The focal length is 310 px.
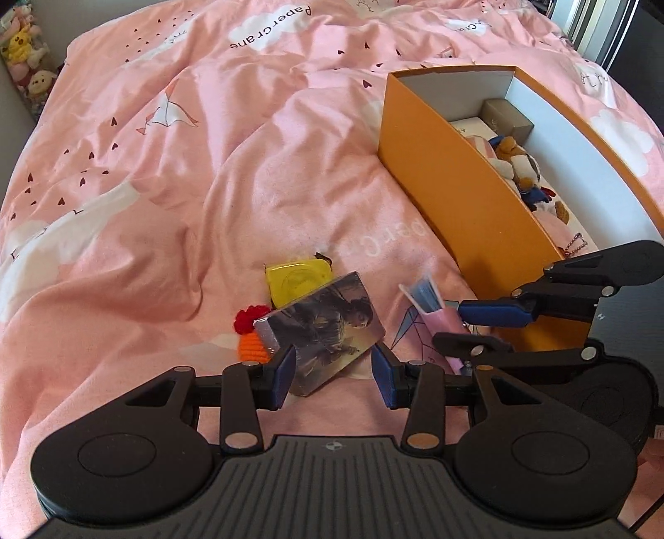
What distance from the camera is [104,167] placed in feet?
1.029

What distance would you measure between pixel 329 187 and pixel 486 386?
0.247m

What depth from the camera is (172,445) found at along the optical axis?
0.052 metres

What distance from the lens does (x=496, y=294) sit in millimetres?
242

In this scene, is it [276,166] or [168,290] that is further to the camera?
[276,166]

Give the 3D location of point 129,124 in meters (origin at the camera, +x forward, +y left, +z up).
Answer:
(0.339, 0.296, 0.222)

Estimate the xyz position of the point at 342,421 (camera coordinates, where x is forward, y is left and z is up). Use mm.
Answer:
(174, -6, -87)

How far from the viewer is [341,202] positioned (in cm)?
29.0

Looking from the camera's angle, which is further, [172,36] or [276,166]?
[172,36]

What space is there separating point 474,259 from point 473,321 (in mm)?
87

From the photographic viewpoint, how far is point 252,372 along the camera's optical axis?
10.9 cm

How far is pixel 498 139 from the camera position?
11.56 inches

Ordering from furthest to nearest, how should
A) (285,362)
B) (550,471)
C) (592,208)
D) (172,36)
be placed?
(172,36), (592,208), (285,362), (550,471)

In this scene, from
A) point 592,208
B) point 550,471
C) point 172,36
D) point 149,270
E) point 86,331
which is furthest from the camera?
point 172,36

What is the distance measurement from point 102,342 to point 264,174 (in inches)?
8.12

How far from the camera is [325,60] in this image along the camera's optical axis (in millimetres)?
398

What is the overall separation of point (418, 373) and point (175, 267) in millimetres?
213

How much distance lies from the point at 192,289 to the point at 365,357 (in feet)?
0.522

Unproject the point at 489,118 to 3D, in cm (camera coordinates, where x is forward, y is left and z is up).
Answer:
(33.4, -20.6, 21.0)

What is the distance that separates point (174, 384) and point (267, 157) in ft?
0.852

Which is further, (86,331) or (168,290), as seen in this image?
(168,290)

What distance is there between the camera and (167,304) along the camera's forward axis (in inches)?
9.03

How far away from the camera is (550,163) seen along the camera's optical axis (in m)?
0.321
